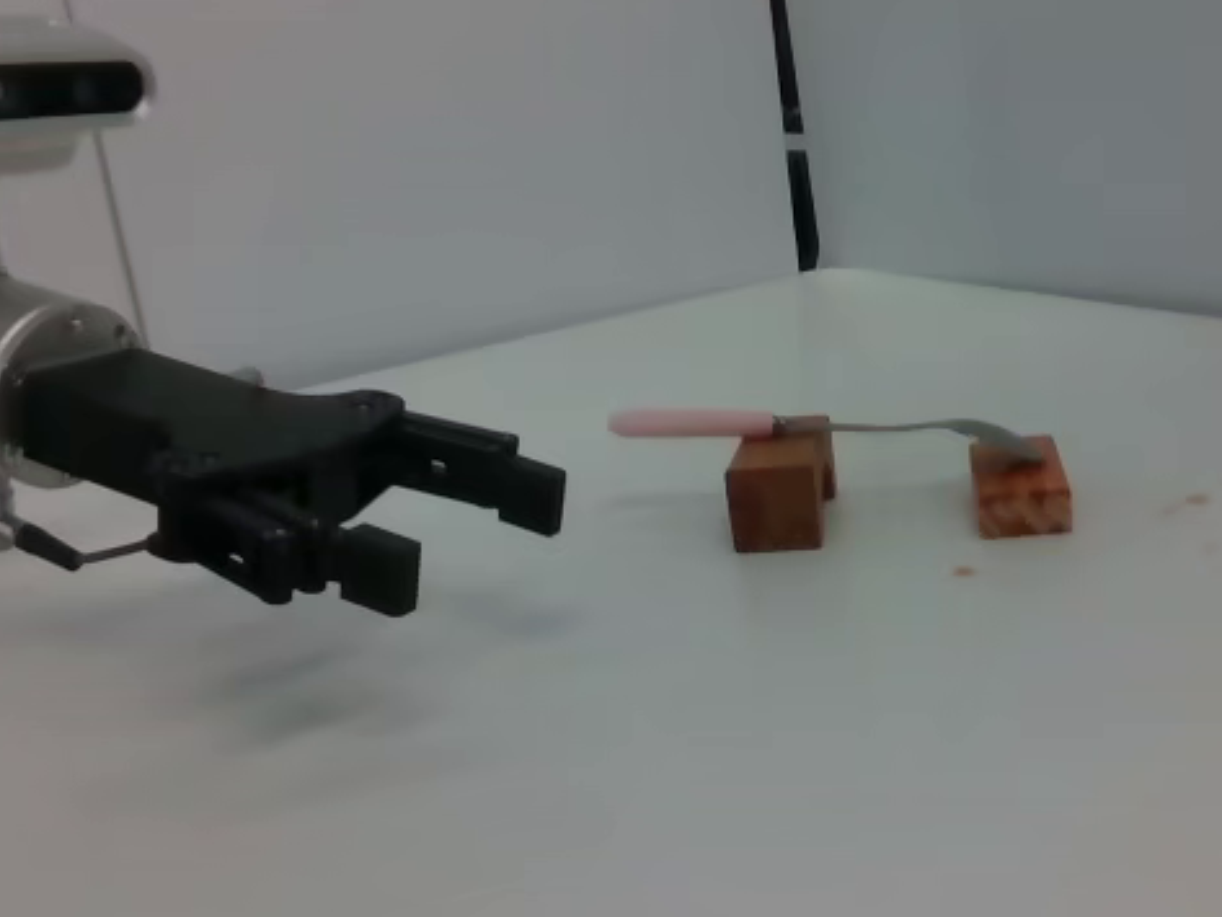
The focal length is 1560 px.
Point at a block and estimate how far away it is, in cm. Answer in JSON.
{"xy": [1019, 499], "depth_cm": 53.8}
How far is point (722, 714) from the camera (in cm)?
42.8
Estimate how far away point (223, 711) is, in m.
0.471
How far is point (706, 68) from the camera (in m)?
1.027
